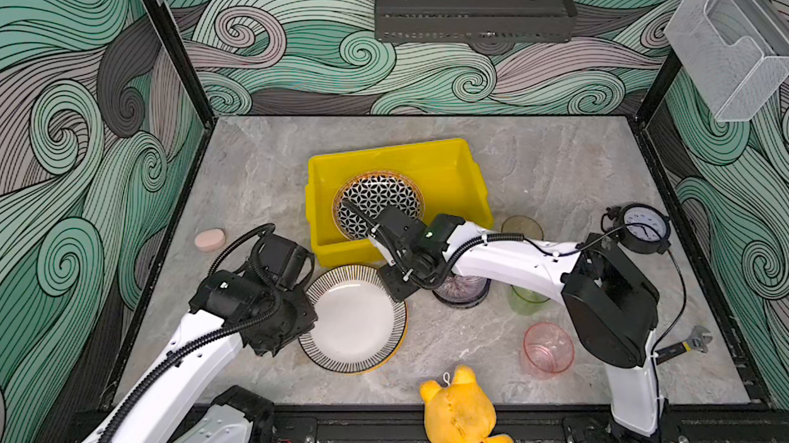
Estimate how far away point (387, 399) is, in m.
0.80
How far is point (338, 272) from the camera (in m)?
0.90
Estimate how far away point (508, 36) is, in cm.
92.7
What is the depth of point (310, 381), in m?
0.82
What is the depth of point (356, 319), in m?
0.89
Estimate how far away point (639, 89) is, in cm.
120.5
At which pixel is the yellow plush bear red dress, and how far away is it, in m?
(460, 418), 0.703 m
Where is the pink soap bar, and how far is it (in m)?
(203, 241), 0.979 m
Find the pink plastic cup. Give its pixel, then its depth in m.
(546, 353), 0.837 m
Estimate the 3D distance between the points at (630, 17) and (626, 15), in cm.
1.4
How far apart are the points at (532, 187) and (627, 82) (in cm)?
39.9
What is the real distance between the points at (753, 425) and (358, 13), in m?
1.08
